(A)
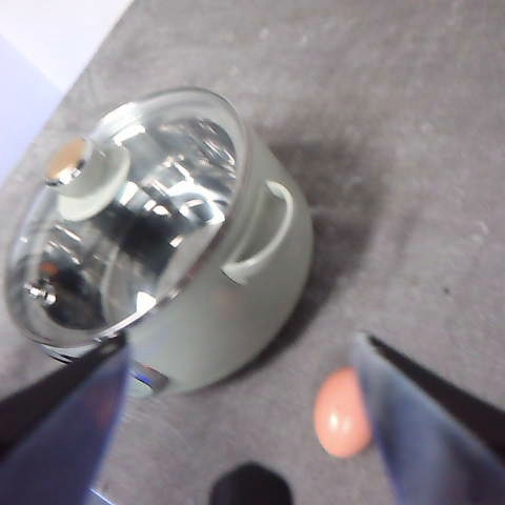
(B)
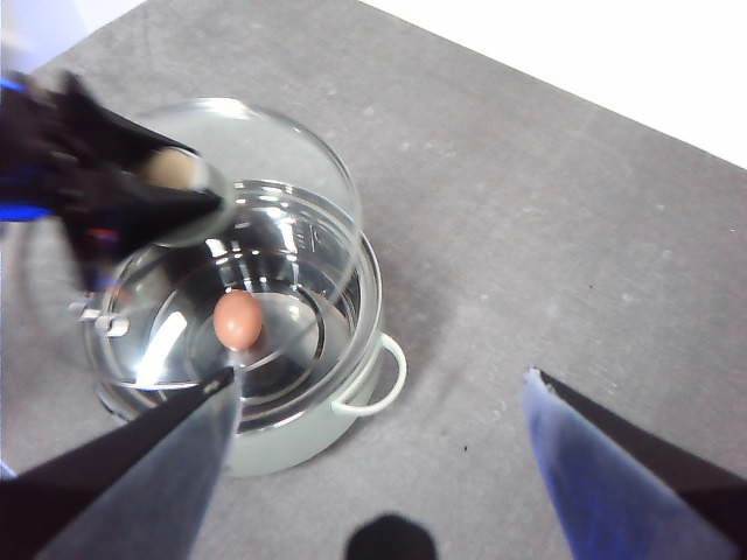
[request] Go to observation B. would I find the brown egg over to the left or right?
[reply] left
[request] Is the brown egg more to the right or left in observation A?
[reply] right
